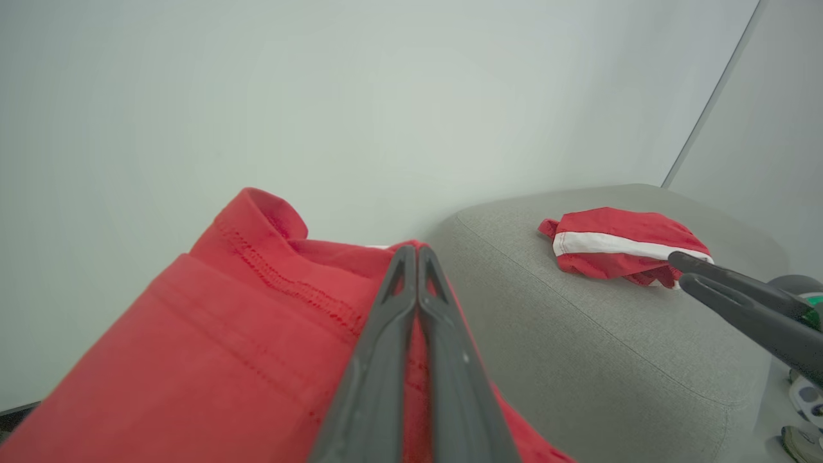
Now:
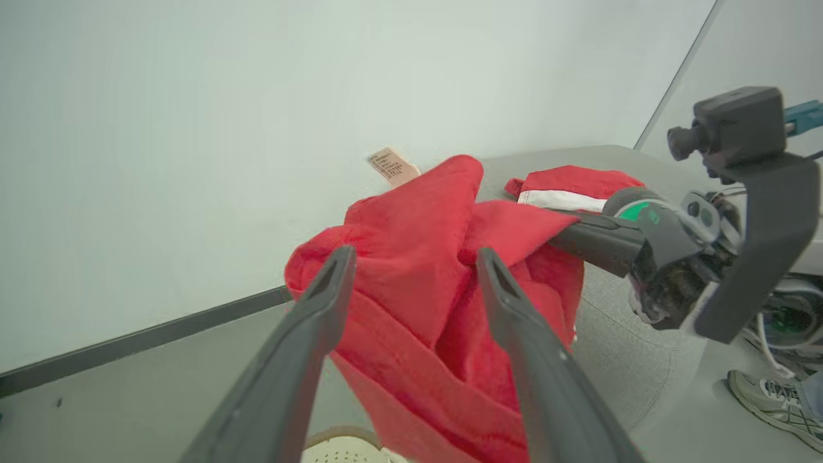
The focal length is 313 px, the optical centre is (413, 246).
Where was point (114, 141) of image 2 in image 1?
[168, 179]
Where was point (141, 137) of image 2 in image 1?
[193, 176]
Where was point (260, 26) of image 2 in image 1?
[309, 77]
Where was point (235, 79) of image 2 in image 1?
[282, 125]
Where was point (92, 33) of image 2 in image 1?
[159, 82]
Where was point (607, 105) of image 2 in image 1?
[634, 146]
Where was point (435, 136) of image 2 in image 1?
[465, 177]
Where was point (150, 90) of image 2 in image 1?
[205, 134]
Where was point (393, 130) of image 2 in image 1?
[425, 172]
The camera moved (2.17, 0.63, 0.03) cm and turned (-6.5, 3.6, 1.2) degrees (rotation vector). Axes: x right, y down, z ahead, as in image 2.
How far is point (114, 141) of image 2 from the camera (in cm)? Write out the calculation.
Same point in image 1: (168, 179)
Lens distortion: too large to triangulate
Depth by eye ≈ 37.5 cm
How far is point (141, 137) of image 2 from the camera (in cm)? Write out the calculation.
Same point in image 1: (193, 176)
Lens distortion: too large to triangulate
Depth by eye ≈ 38.9 cm
